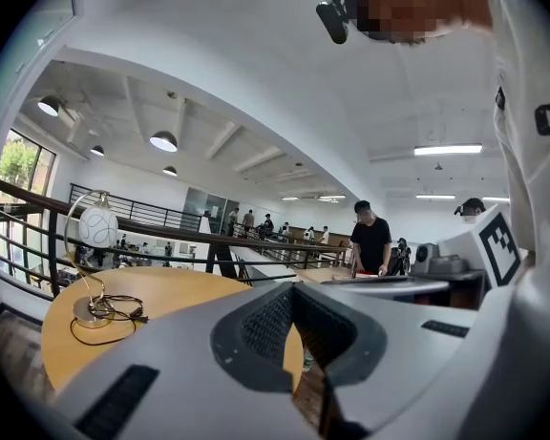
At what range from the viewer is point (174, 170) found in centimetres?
413.7

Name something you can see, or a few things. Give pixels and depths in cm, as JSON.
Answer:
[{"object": "table", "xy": [162, 295], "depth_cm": 54.1}]

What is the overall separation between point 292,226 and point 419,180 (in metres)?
5.049

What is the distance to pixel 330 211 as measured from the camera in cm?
579.0

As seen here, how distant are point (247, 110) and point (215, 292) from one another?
1528mm

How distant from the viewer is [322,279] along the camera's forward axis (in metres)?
1.310

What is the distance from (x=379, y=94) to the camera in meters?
1.465

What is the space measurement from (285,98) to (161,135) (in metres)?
2.034

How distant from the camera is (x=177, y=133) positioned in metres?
3.524

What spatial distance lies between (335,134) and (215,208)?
549.9 centimetres

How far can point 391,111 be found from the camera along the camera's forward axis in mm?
1673

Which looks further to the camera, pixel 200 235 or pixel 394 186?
pixel 394 186

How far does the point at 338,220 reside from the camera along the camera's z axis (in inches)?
219.20

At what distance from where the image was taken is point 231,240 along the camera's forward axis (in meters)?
1.263

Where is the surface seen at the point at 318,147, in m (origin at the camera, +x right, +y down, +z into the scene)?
(0.617, -1.051, 1.876)

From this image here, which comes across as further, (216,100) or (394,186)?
(394,186)

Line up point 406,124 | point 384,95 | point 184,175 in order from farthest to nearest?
point 184,175 → point 406,124 → point 384,95

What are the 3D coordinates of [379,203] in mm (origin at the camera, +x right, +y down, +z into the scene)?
(3311, -498, 3893)
